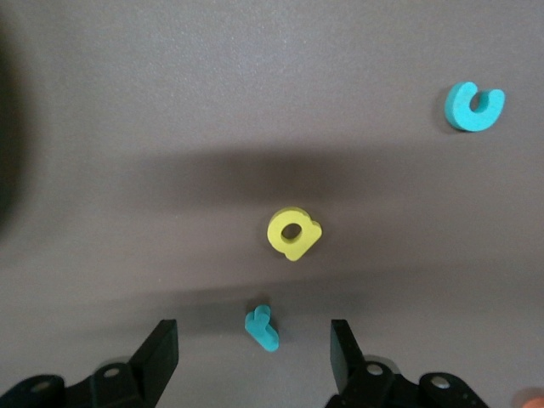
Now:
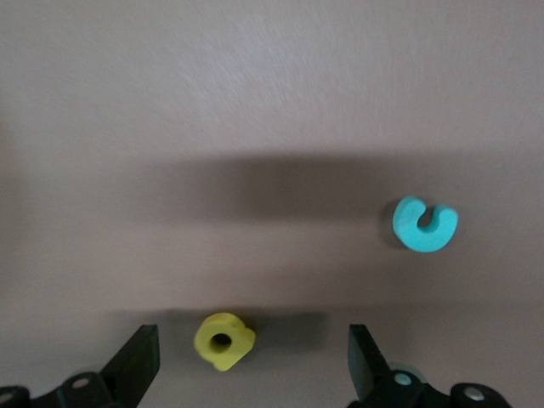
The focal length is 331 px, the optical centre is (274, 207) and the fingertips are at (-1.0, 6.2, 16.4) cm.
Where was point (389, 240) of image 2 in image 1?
[442, 126]
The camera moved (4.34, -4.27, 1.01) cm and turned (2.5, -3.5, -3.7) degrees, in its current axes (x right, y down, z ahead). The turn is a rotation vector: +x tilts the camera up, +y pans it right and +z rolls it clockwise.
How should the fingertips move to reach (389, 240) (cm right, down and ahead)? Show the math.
In image 1: (442, 126)
Lens distortion: small
Corrected for the turn = (442, 126) rotated by (-2.5, 3.5, 3.7) degrees = (471, 151)
Disparity in y = 151 - 240 = -89 px
Pixels from centre = 151 - 207 = -56 px
Depth = (focal length * move down - pixels from centre * move ahead) / disparity = (331 * (-4.27) - (-56) * 1.01) / (-89) = (-1413.37 - (-56.56)) / (-89) = -1356.81 / (-89) = 15.2 cm
Right of the camera = (x - centre x) * depth / focal length = (389 - 274) * 15.2 / 331 = 5.3 cm
Down from the camera = (y - centre y) * depth / focal length = (240 - 207) * 15.2 / 331 = 1.5 cm
Offset = (right, down, depth) - fingertips = (5.3, 1.5, 15.2) - (-1.0, 6.2, 16.4) = (6.3, -4.7, -1.2) cm
Between the fingers? no
